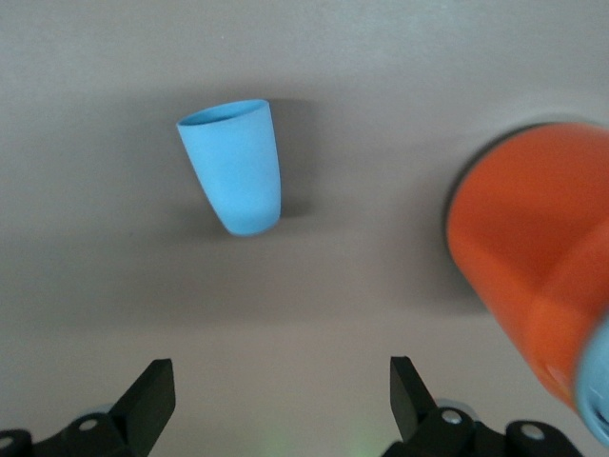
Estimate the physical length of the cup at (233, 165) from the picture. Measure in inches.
Best guess, 4.6 inches.
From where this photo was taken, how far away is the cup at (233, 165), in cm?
I'd estimate 30.3 centimetres.
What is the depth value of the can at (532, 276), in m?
About 0.230 metres.
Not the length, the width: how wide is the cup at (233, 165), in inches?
It's about 2.8 inches across.
